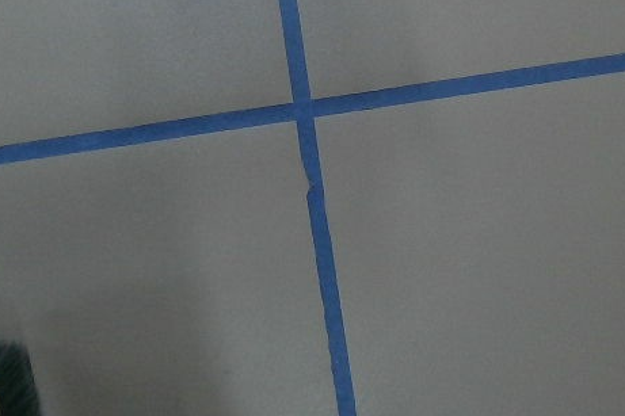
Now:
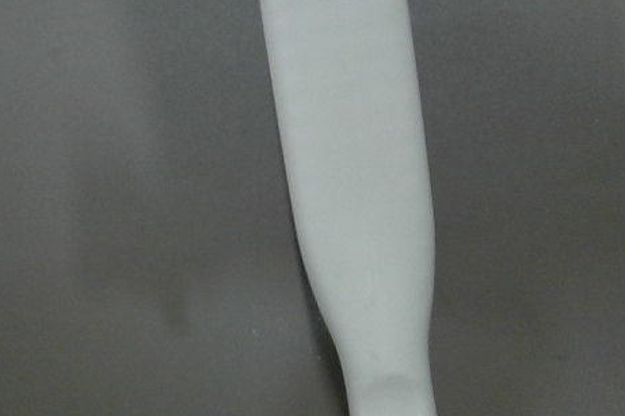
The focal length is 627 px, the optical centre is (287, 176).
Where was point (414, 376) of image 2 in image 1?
out of view
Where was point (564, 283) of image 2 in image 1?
out of view
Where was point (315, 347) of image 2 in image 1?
out of view
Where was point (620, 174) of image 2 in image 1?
out of view
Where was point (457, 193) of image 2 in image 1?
out of view
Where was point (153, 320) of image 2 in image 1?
out of view
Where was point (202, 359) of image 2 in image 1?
out of view
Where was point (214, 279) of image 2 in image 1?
out of view
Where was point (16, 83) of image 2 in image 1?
out of view
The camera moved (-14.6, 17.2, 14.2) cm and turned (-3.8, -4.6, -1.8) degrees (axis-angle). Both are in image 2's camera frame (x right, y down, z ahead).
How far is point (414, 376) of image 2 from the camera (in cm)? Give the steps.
Match in image 1: out of view, so can't triangulate
Estimated depth ≈ 22.0 cm
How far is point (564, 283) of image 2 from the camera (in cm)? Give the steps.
Match in image 1: out of view, so can't triangulate
Estimated depth ≈ 22.6 cm
